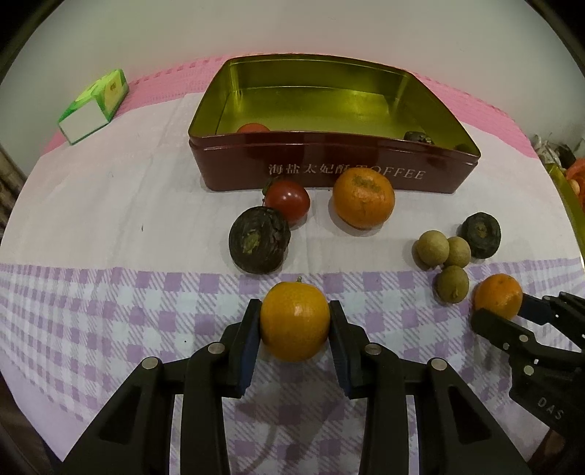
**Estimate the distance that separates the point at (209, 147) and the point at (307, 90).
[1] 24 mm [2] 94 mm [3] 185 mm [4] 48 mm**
[3] 185 mm

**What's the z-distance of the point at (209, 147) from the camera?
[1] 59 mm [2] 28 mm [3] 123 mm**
[3] 123 mm

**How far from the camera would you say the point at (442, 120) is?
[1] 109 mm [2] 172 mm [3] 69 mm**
[2] 172 mm

